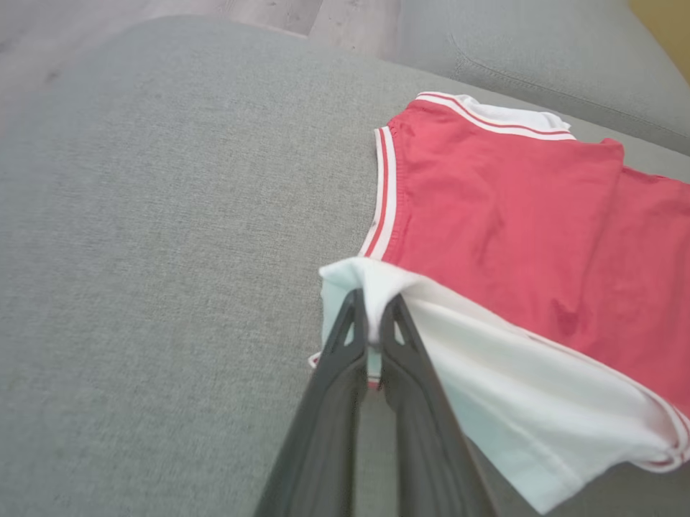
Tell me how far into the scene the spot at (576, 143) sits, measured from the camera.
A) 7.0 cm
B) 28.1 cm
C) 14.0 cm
B
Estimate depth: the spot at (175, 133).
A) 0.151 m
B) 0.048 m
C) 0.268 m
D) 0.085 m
C
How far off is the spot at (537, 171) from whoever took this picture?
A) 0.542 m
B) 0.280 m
B
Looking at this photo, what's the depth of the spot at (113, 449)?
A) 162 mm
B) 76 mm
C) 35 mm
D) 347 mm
A
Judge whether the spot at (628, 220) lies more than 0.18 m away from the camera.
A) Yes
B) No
A
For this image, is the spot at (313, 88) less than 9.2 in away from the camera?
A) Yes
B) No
B
